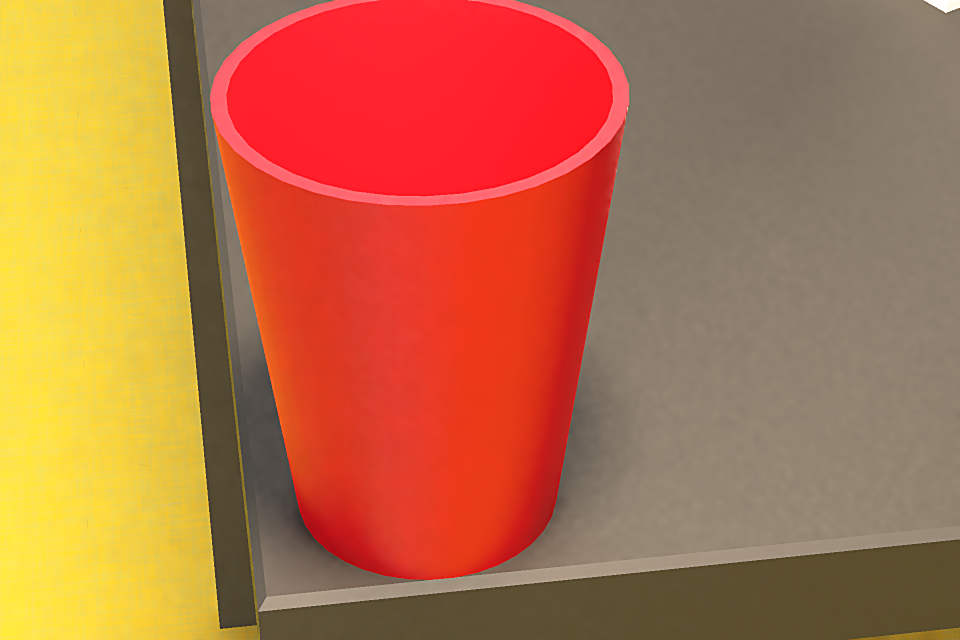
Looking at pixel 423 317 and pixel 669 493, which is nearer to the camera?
pixel 423 317

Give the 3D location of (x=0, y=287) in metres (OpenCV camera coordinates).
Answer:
(-0.401, -0.027, 1.965)

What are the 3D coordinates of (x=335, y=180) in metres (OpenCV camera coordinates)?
(-0.030, -0.029, 0.488)

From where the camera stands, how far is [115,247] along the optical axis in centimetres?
201.2

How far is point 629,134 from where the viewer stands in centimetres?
62.1

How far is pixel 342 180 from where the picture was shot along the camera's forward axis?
0.49 meters

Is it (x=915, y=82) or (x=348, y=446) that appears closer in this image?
(x=348, y=446)

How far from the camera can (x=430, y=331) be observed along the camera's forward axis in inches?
17.10

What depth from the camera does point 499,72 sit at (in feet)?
1.57

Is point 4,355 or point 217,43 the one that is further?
point 4,355

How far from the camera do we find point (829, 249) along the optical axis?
1.897ft

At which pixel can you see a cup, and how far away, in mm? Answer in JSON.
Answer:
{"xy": [422, 291], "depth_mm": 427}

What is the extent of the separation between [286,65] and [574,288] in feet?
0.25

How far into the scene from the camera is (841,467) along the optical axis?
0.51 meters

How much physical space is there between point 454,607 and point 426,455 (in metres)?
0.04

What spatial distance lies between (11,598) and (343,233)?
50.93 inches

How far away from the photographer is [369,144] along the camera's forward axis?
48.8 cm

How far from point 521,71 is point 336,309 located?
0.238ft
